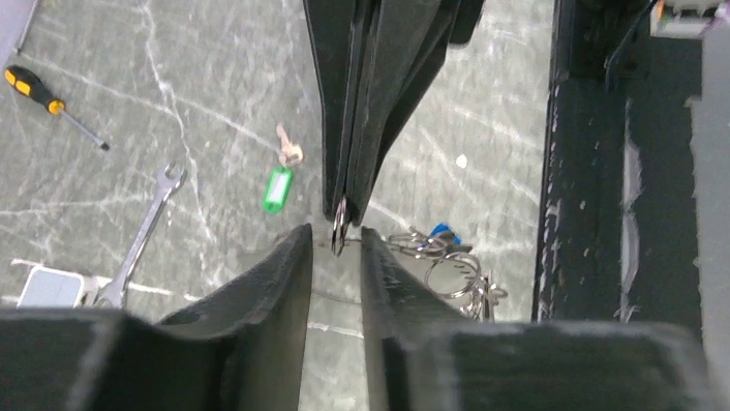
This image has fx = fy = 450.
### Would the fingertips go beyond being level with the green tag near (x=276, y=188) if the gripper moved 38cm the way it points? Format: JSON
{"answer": true}

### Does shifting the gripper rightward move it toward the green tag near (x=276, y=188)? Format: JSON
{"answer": false}

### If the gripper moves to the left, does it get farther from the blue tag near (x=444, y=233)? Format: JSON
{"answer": true}

